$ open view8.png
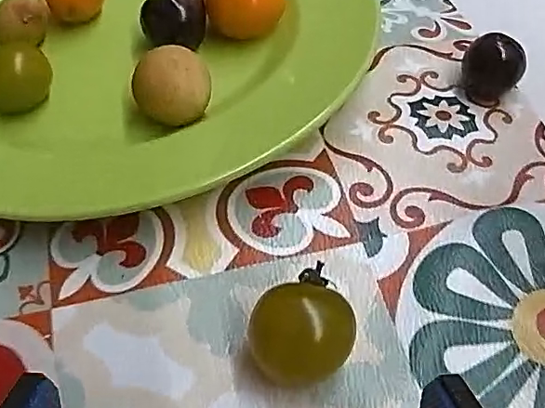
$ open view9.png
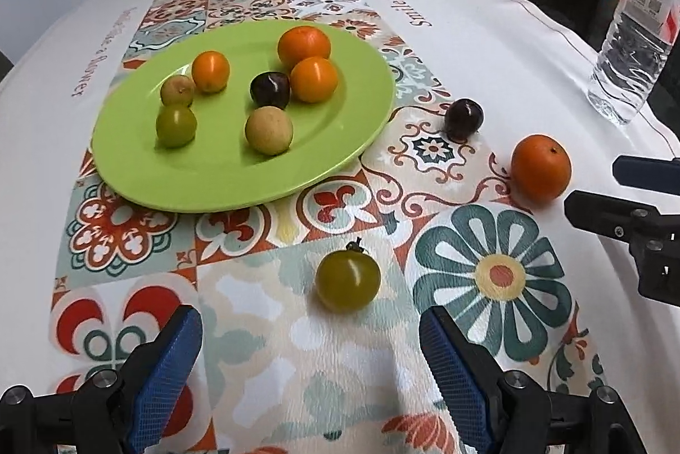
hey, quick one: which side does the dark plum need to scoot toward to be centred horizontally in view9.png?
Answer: Left.
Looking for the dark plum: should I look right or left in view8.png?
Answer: Right.
